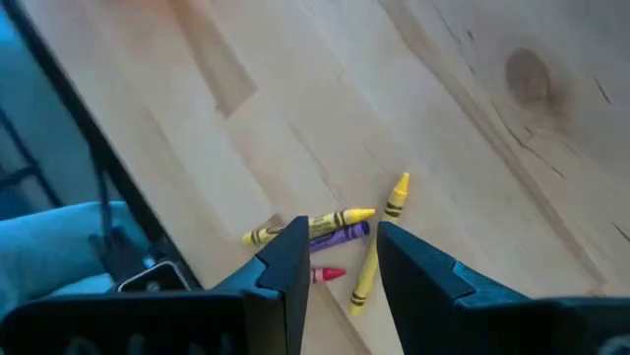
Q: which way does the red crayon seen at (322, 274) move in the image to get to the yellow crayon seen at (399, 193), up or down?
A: Up.
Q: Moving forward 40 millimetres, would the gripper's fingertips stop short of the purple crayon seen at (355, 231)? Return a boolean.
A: True
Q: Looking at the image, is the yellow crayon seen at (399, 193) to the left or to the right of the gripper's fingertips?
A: Right.
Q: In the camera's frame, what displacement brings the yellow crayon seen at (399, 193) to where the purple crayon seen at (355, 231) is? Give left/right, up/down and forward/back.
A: 22 millimetres left / 22 millimetres down / 10 millimetres forward.
